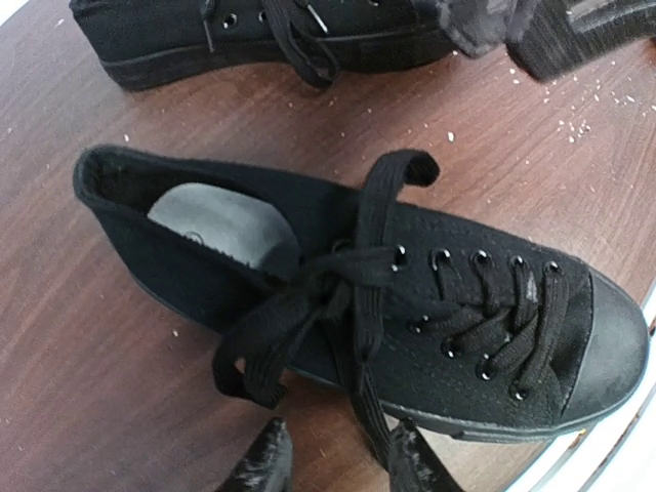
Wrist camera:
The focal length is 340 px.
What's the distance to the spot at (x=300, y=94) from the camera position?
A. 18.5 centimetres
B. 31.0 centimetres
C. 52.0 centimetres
A. 18.5 centimetres
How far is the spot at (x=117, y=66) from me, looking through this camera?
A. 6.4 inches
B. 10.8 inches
A. 6.4 inches
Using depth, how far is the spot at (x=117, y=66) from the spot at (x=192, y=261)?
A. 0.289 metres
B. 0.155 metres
B. 0.155 metres
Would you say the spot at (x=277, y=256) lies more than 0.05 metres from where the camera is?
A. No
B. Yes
B. Yes
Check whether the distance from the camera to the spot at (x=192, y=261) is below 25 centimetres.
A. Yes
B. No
A. Yes
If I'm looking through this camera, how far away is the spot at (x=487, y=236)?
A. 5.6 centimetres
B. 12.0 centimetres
B. 12.0 centimetres
